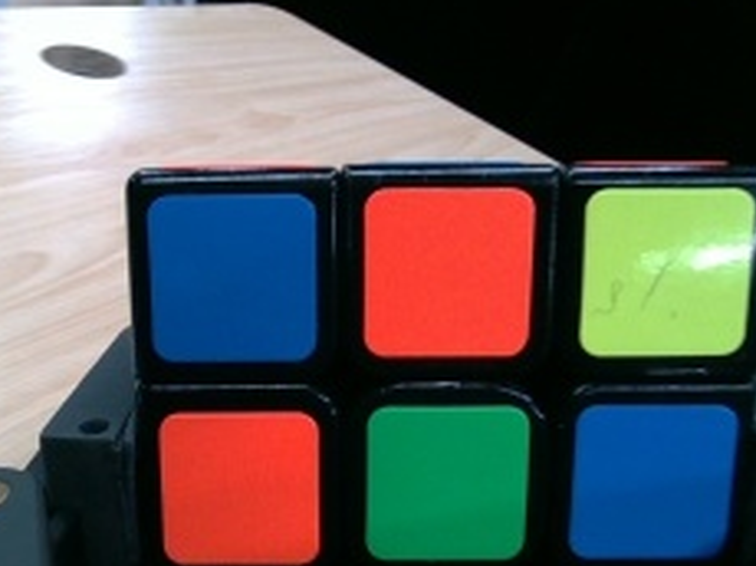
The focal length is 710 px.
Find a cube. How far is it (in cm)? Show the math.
Position in the image: (451, 485)
Endpoints: (136, 452), (747, 452)
Span in the image = 747 - 136 = 611 px
Real span ~ 6.1 cm
Distance = focal length * real span / span in the image = 710 * 6.1 / 611 = 7.1 cm
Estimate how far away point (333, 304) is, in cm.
7.0
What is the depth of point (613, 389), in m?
0.068
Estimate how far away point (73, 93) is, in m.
0.395
